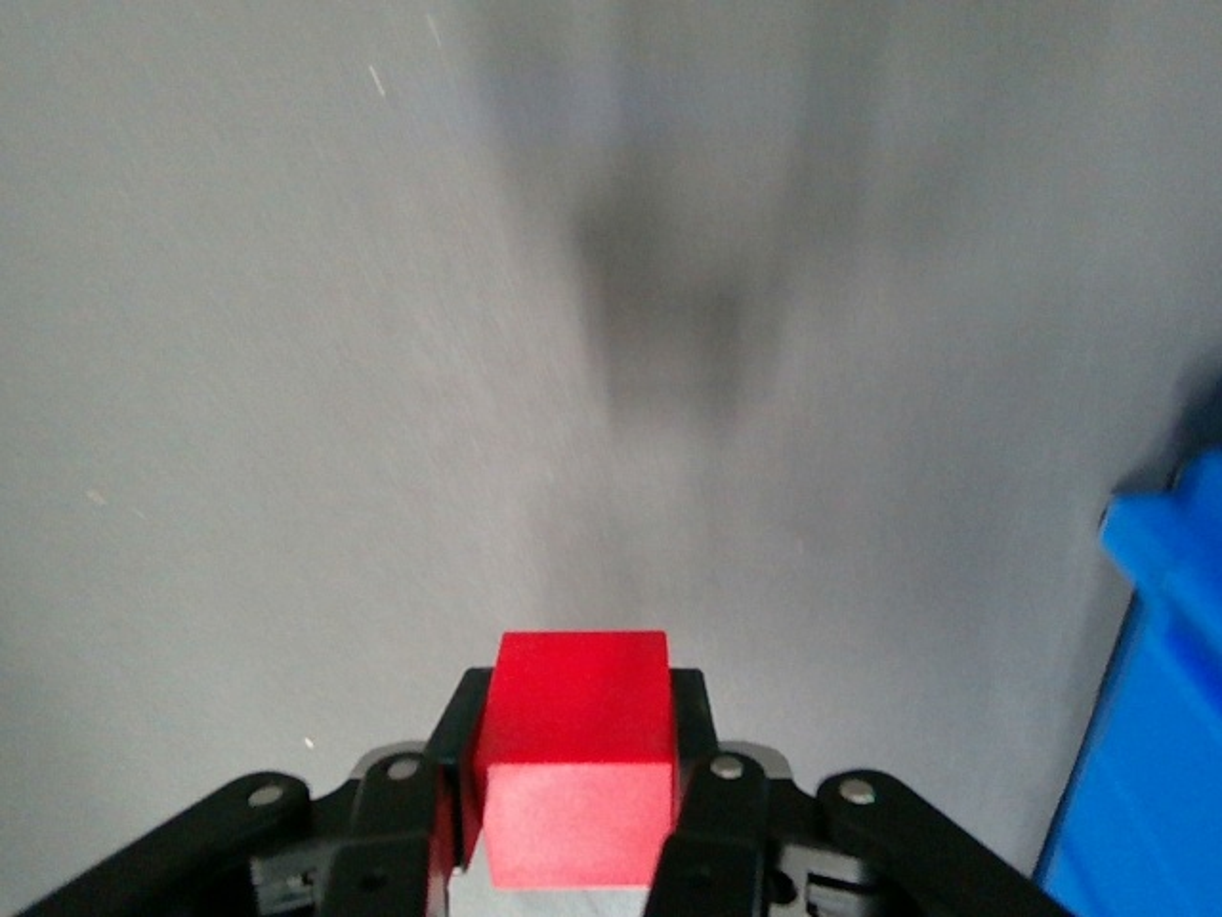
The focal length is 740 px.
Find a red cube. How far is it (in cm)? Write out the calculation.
Position in the image: (575, 753)
Endpoints: (476, 760), (674, 760)
Apparent size = 674 - 476 = 198 px
Physical size ≈ 3.3 cm
Depth = focal length * physical size / apparent size = 740 * 3.3 / 198 = 12.3 cm
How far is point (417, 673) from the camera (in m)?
0.265
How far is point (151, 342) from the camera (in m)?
0.195
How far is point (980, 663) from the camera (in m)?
0.259
